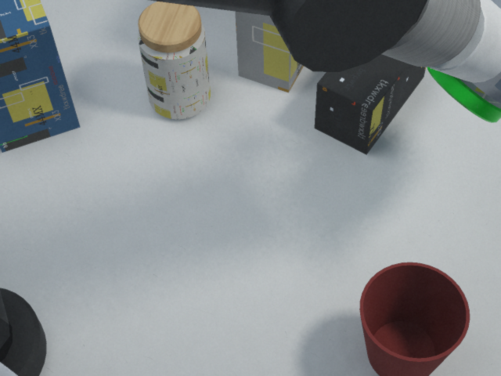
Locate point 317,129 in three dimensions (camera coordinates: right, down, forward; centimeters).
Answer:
(7.2, -6.2, 95.0)

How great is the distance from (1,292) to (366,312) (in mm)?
331

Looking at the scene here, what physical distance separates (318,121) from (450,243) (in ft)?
0.618

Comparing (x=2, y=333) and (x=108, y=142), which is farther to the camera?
(x=108, y=142)

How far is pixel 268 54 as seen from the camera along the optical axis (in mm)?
943

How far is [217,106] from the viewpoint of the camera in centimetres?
97.3

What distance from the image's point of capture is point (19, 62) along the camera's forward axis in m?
0.852

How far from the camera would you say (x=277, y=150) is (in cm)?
93.8

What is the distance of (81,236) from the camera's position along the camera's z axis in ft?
2.904

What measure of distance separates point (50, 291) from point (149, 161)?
0.173 m

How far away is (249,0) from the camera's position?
1.606 feet

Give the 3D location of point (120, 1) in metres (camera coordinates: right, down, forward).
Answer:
(-0.155, -0.224, 1.066)

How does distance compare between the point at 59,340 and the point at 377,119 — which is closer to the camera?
the point at 59,340

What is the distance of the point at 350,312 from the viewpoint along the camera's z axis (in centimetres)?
83.2

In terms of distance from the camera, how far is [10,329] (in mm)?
785

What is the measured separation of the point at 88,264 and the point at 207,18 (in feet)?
1.130
